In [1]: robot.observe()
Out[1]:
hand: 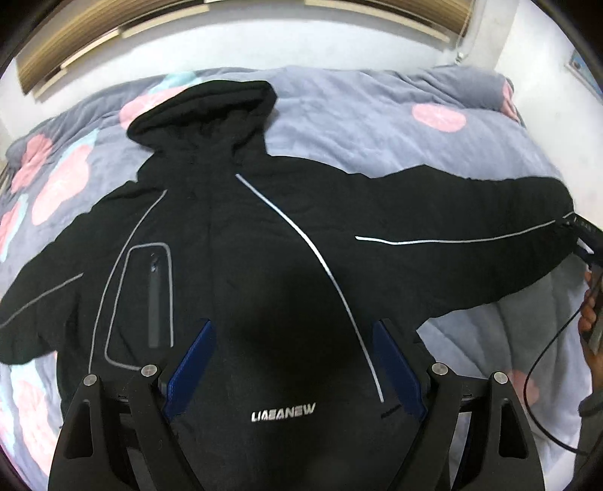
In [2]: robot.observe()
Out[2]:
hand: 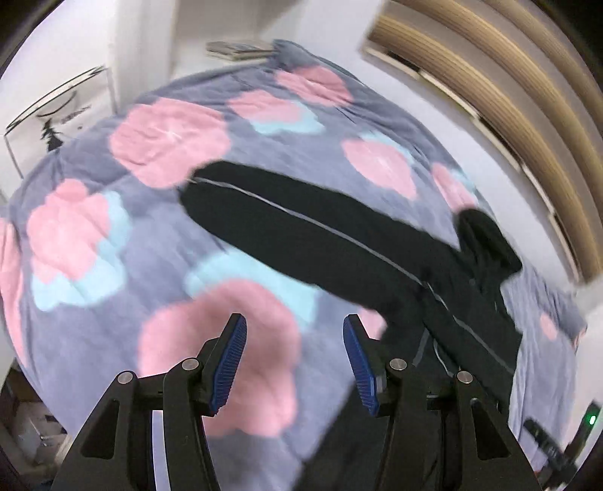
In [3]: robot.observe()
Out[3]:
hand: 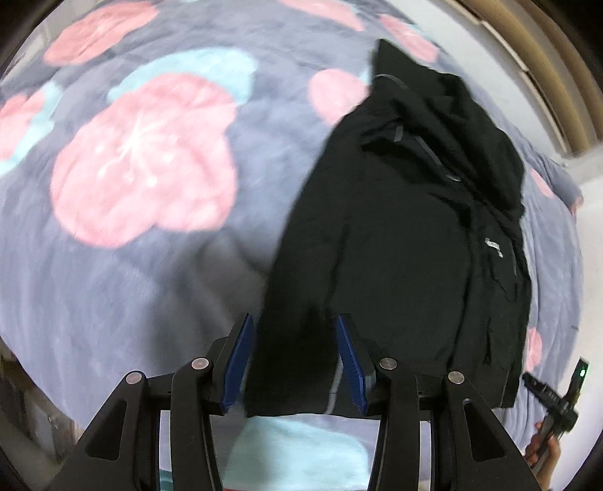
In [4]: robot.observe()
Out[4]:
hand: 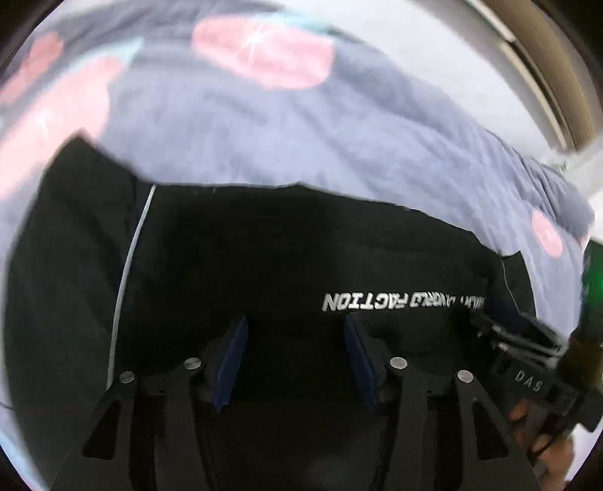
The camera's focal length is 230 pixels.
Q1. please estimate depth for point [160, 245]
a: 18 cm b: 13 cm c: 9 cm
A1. b

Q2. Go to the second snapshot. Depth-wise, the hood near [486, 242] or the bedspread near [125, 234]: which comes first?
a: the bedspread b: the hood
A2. a

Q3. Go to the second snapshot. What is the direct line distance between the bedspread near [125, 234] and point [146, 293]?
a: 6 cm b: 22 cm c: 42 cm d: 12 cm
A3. d

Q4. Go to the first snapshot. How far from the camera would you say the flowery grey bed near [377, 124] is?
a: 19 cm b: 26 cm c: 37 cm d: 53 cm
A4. c

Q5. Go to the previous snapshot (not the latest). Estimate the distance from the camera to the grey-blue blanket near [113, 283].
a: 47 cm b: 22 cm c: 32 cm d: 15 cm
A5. d

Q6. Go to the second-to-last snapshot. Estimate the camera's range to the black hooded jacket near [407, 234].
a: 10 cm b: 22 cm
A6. b

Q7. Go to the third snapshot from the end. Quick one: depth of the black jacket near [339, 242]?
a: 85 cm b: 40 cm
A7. b

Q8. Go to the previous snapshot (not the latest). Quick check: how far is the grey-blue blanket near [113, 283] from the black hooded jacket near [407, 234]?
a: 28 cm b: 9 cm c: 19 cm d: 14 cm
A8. a

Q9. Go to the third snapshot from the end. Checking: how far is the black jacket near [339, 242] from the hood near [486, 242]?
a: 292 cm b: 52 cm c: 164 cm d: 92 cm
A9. b

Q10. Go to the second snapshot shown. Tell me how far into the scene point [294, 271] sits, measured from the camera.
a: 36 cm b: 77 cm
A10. a

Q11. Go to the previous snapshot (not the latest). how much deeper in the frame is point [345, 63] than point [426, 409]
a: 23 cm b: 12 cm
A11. a

